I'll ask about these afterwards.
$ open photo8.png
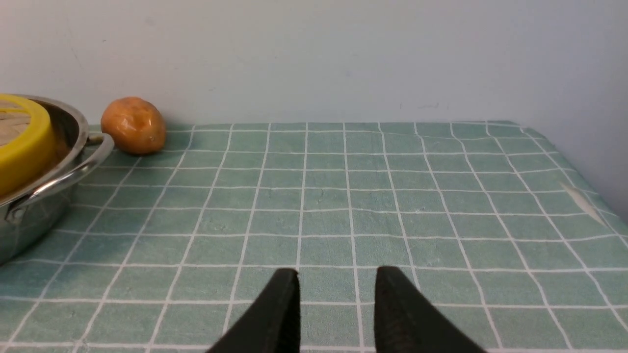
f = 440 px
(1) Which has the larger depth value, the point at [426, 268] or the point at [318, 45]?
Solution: The point at [318, 45].
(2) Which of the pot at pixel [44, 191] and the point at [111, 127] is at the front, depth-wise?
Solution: The pot at pixel [44, 191].
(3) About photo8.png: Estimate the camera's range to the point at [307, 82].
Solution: 22.6 inches.
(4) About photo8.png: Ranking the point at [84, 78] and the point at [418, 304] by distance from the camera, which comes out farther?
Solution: The point at [84, 78].
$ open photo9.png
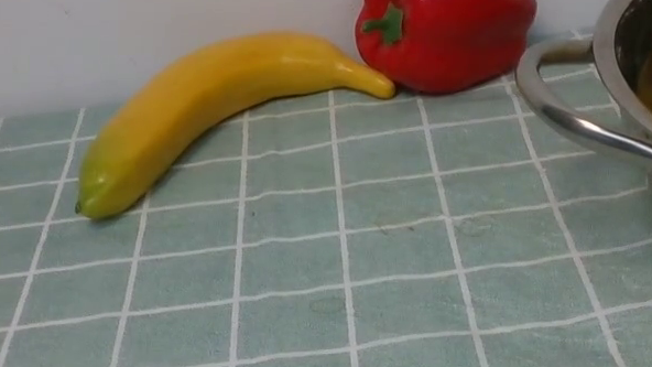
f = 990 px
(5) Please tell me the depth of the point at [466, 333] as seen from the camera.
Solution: 14.7 inches.
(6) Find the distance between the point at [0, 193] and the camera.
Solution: 19.9 inches.
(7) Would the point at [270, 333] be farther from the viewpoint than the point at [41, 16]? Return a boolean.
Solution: False
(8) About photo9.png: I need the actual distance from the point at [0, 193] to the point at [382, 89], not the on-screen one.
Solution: 8.1 inches.
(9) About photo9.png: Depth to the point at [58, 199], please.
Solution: 19.5 inches.
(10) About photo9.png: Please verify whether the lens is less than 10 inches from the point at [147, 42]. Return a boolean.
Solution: False
